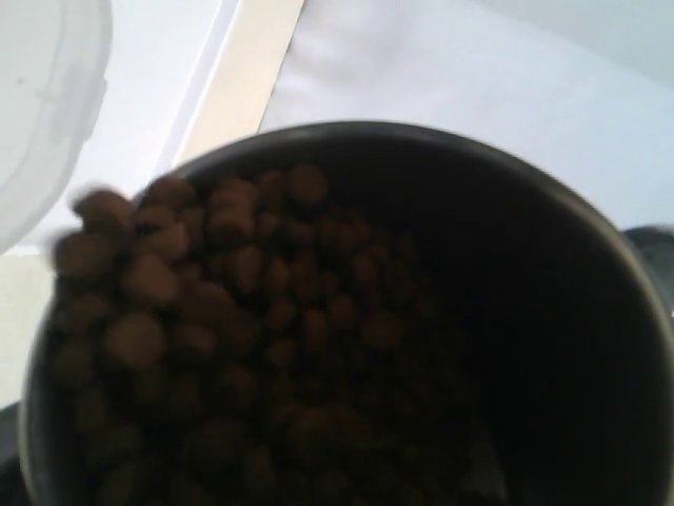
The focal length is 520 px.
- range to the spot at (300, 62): 57 centimetres
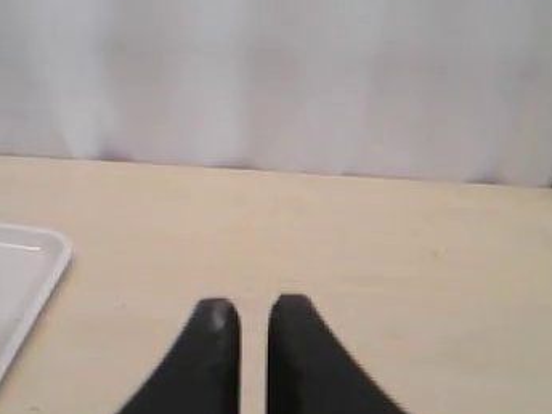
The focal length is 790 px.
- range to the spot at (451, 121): 72 centimetres
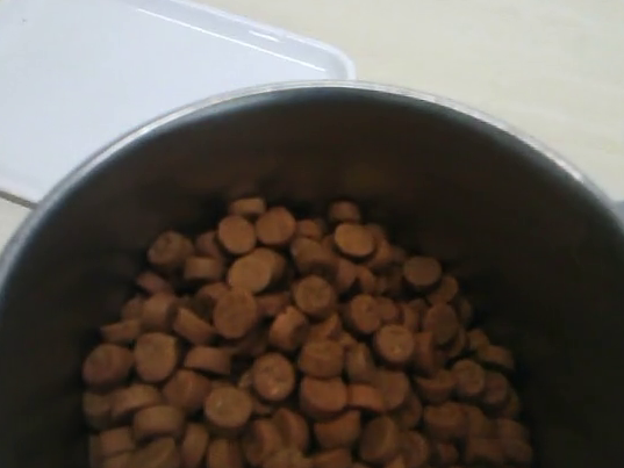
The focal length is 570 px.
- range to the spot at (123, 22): 44 centimetres
